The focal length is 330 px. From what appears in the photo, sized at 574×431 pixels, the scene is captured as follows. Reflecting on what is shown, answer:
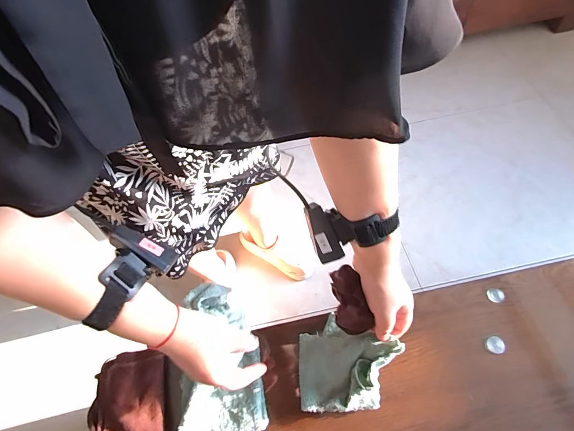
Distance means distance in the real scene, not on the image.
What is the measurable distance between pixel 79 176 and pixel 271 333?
39.0 cm

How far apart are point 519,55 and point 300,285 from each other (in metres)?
1.612

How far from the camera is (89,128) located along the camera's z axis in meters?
0.175

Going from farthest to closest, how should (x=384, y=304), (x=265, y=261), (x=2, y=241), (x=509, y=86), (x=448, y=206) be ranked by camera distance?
(x=509, y=86) > (x=448, y=206) > (x=265, y=261) > (x=384, y=304) > (x=2, y=241)

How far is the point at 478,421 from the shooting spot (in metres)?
0.440

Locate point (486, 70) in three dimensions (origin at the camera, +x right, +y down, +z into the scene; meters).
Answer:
(0.964, -0.698, 1.575)

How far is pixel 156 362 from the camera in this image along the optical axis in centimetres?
49.8

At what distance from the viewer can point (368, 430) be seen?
0.453 metres

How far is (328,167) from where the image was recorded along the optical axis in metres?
0.324

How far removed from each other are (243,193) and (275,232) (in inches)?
12.61

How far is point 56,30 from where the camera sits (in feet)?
0.452

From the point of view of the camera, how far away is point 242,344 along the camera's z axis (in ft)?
1.276

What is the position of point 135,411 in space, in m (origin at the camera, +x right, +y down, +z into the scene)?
(-0.209, 0.271, 0.450)

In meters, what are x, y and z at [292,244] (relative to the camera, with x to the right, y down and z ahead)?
(0.017, 0.092, 1.032)

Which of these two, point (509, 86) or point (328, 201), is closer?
point (328, 201)

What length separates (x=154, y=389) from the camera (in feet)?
1.560

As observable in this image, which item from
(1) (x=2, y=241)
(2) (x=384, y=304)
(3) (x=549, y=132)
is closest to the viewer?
(1) (x=2, y=241)

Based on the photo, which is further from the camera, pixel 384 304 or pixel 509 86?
pixel 509 86

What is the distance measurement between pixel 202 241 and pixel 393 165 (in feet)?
1.620

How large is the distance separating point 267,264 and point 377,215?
78.0 centimetres

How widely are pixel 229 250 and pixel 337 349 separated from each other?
2.240 feet

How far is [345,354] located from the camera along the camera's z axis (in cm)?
45.3
